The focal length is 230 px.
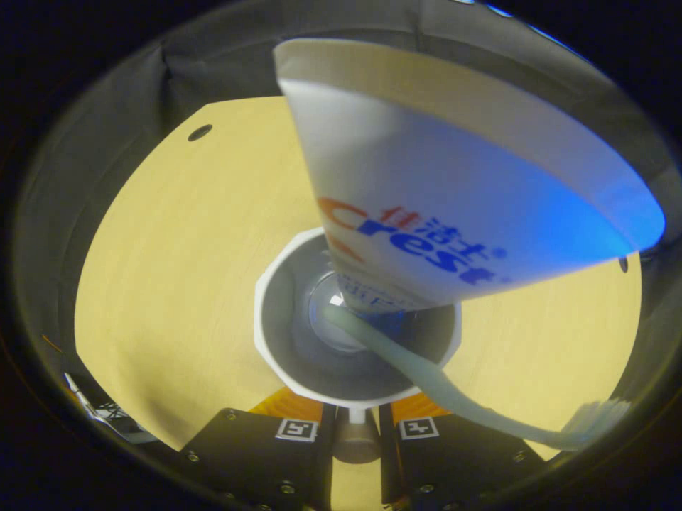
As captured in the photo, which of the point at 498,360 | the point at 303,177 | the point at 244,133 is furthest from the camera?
the point at 244,133

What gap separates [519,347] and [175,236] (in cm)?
41.3

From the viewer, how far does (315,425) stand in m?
0.06

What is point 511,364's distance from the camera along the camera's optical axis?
0.502 ft

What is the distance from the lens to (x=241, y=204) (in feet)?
0.77

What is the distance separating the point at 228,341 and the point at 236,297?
0.162 ft

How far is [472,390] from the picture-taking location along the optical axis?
0.15 m

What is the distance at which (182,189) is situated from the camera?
0.26 meters

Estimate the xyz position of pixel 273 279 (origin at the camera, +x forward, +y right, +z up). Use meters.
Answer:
(0.082, -0.025, -0.010)

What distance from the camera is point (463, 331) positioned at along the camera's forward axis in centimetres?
17.3

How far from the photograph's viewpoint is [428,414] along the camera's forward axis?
0.215 feet

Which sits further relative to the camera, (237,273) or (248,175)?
(248,175)

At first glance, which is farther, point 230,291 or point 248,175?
point 248,175

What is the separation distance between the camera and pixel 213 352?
0.18m

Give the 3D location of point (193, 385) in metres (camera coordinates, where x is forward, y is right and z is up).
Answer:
(0.172, -0.166, -0.158)

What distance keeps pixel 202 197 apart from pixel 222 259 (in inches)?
4.29

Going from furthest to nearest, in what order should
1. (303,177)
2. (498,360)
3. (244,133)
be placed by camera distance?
(244,133) → (303,177) → (498,360)

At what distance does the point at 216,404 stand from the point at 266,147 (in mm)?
358

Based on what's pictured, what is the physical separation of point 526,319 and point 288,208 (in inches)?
11.10

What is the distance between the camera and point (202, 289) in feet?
0.68

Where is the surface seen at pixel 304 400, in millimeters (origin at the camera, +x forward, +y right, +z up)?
(83, -18, -74)

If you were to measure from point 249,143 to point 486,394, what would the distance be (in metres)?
0.45
